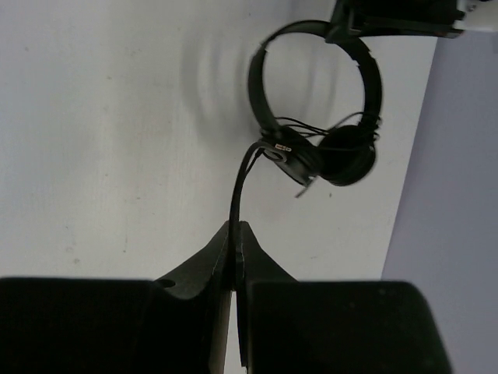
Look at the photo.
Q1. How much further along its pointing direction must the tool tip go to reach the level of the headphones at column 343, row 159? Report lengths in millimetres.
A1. Close to 160 millimetres.

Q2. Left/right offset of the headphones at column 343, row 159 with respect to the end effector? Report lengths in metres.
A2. Around 0.110 metres to the right.

